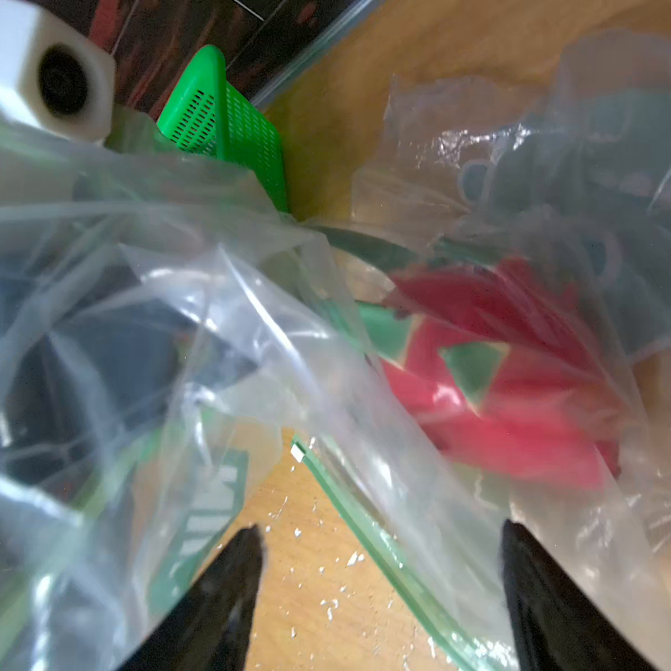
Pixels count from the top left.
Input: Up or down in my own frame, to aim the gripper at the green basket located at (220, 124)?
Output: up
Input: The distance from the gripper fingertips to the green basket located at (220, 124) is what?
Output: 35.5cm
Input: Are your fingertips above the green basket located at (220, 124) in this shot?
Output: no
